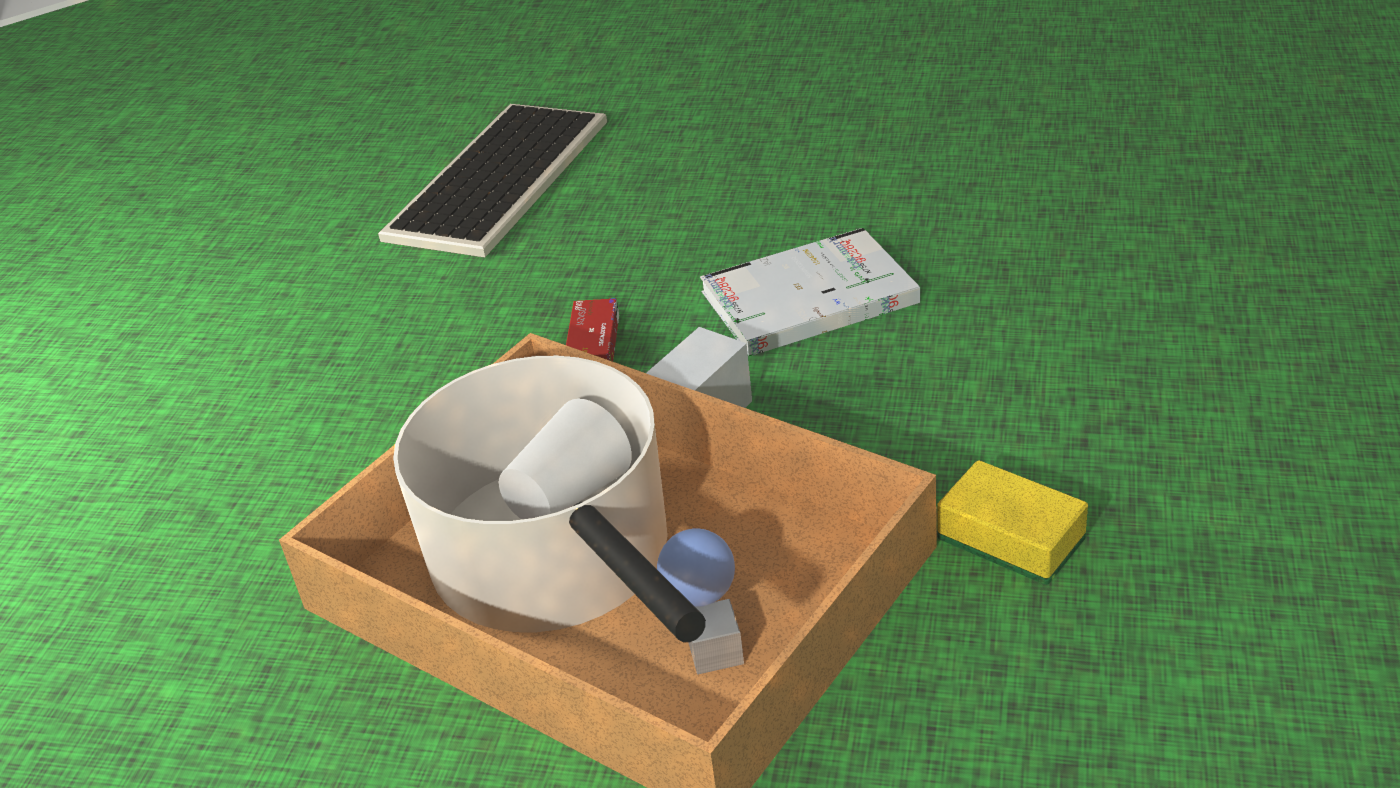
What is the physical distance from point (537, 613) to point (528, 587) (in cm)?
2.9

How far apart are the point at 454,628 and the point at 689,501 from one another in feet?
0.847

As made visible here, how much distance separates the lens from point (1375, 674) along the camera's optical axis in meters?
1.033

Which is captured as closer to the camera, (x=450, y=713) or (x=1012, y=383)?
(x=450, y=713)

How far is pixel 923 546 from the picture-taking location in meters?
1.148

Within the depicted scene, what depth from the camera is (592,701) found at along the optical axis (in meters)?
0.995

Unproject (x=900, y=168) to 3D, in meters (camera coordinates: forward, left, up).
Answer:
(1.635, -0.218, 0.245)

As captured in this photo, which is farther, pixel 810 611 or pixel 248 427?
pixel 248 427

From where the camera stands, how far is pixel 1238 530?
3.786 feet

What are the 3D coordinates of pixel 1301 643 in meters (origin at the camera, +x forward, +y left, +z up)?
(1.061, -0.425, -0.176)

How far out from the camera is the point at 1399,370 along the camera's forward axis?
1285 millimetres

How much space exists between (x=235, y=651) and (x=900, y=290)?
67.6cm

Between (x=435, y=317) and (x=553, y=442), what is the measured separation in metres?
0.379

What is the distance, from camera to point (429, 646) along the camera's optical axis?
1094 millimetres

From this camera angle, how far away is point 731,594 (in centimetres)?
115.0

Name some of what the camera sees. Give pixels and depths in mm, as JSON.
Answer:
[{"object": "keyboard", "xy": [493, 180], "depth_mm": 1670}, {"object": "cube", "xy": [717, 639], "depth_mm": 1071}]

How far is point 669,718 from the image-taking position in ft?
3.479

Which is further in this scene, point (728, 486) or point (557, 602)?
point (728, 486)
